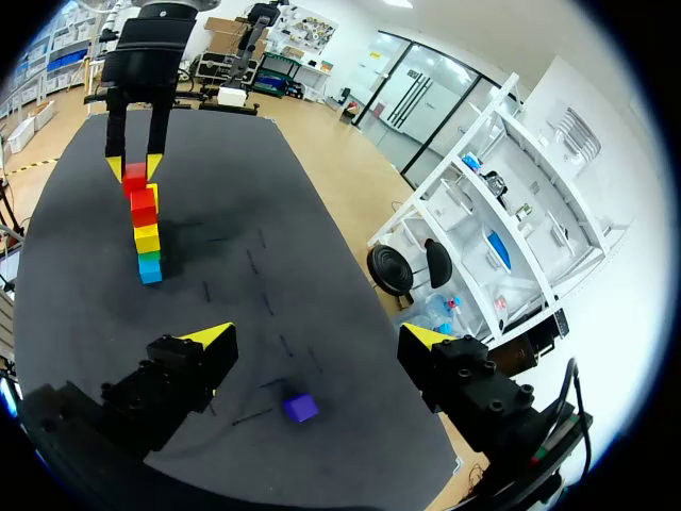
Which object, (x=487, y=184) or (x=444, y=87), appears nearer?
(x=487, y=184)

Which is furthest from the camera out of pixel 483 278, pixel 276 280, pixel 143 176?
pixel 483 278

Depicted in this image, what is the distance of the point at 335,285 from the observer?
0.400 m

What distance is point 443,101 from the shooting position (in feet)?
7.311

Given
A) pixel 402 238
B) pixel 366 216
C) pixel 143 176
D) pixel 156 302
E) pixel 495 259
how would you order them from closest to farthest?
pixel 143 176 → pixel 156 302 → pixel 495 259 → pixel 402 238 → pixel 366 216

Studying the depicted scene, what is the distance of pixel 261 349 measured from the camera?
0.886 feet

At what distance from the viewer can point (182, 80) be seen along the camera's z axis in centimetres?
204.4

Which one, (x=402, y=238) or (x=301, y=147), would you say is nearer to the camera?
(x=402, y=238)

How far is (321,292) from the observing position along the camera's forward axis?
37.7cm

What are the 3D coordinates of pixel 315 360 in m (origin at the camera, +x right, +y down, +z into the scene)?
(-0.015, 0.162, 0.296)

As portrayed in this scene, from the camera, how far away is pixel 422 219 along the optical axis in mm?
1594

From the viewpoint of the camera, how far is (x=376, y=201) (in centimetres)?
223.8

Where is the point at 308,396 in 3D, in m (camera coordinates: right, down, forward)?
(-0.022, 0.180, 0.230)

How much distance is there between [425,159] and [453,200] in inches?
78.14

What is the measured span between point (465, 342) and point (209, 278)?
0.314 meters

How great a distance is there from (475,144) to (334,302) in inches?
64.09

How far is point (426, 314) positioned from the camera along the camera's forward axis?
110.5 cm

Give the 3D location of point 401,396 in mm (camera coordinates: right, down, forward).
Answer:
(132, 260, 316)

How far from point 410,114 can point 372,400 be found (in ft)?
11.310

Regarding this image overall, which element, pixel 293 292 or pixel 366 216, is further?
pixel 366 216

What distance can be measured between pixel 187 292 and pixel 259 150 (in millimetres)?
424

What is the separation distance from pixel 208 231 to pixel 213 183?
0.125 metres

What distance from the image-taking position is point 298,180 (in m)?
0.541
